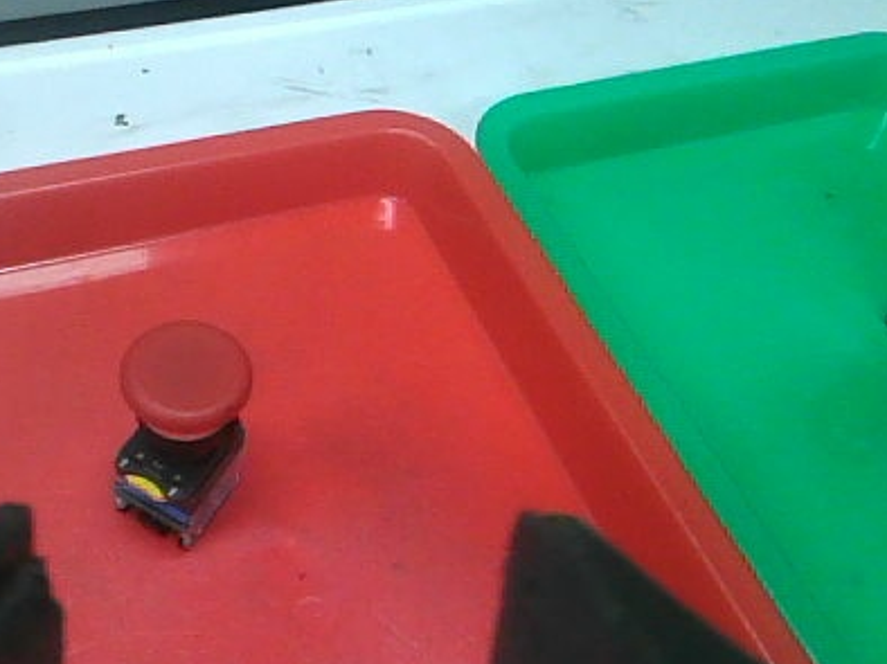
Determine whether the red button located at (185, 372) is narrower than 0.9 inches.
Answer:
nope
